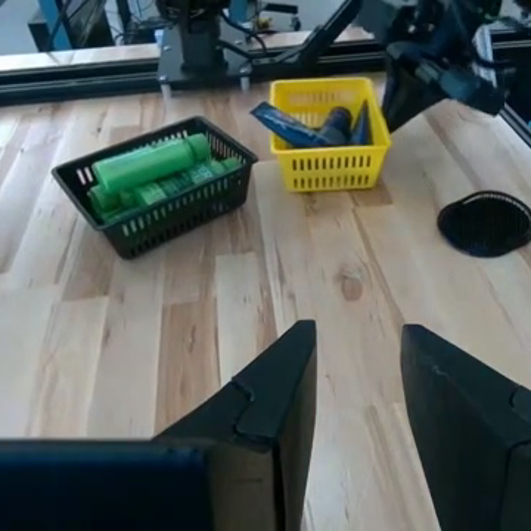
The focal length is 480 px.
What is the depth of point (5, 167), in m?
0.531
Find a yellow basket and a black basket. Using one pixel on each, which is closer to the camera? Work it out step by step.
Yellow basket: pixel (326, 168), depth ≈ 46.0 cm
Black basket: pixel (162, 220), depth ≈ 41.3 cm
Depths: 41.3 < 46.0
Answer: black basket
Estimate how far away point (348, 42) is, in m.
0.716
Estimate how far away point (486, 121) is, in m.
0.585
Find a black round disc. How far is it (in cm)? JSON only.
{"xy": [487, 223], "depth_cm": 44.2}
